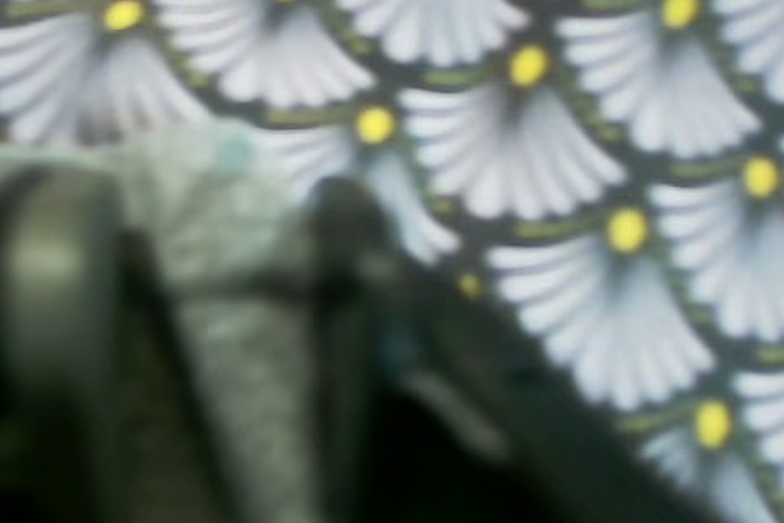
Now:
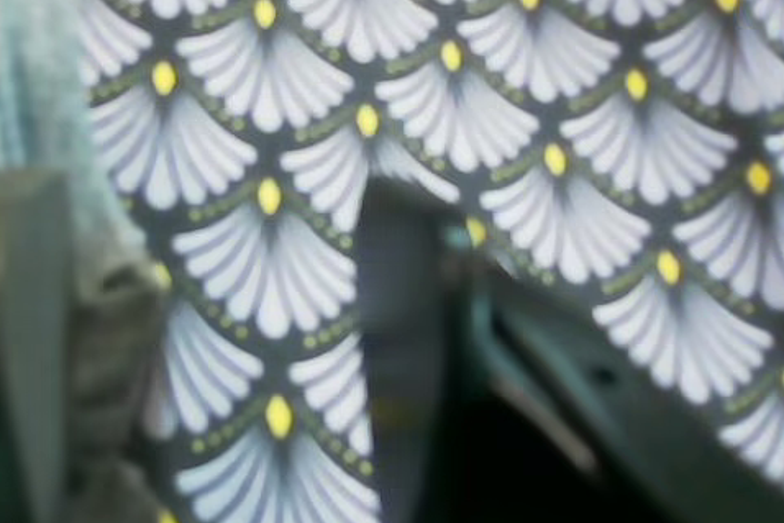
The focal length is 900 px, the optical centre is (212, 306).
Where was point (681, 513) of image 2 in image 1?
on the gripper
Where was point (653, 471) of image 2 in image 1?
on the gripper
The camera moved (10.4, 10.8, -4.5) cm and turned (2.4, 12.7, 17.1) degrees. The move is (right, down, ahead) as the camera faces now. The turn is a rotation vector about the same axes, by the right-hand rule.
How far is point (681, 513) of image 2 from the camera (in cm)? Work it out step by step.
Same point in image 1: it moves with the camera, so can't triangulate
Depth ≈ 6.3 cm
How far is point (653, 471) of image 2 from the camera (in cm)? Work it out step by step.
Same point in image 1: it moves with the camera, so can't triangulate
Depth ≈ 6.7 cm
